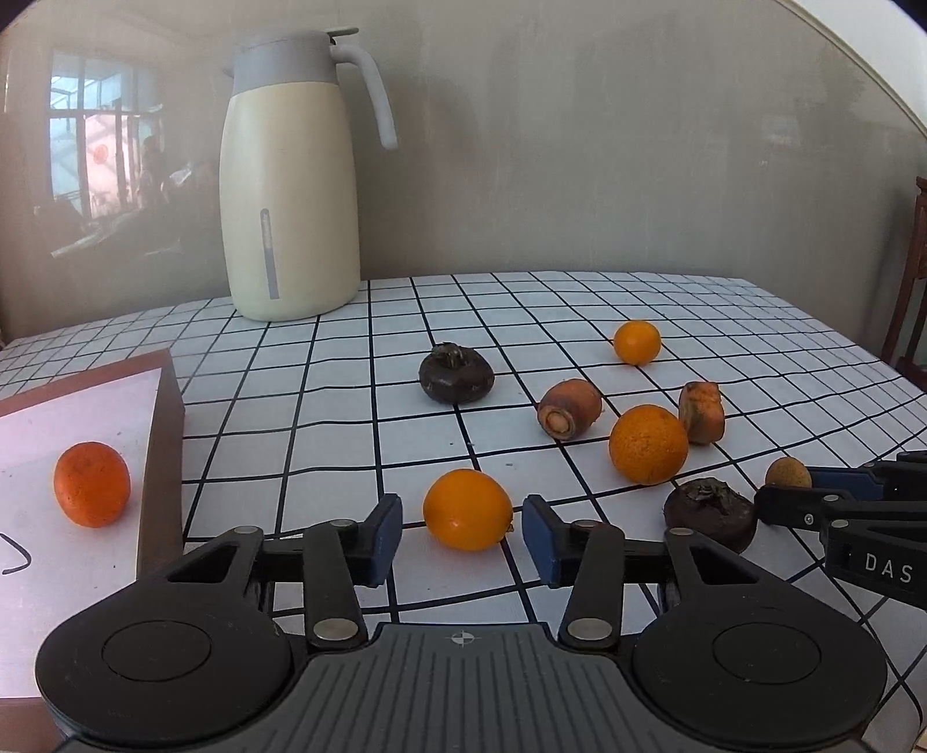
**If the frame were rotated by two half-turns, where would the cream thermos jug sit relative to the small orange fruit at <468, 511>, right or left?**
left

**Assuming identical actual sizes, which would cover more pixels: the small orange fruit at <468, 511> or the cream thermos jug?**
the small orange fruit

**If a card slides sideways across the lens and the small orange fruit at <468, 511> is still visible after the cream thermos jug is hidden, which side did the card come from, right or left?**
left

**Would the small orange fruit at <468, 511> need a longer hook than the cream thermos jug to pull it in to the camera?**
no

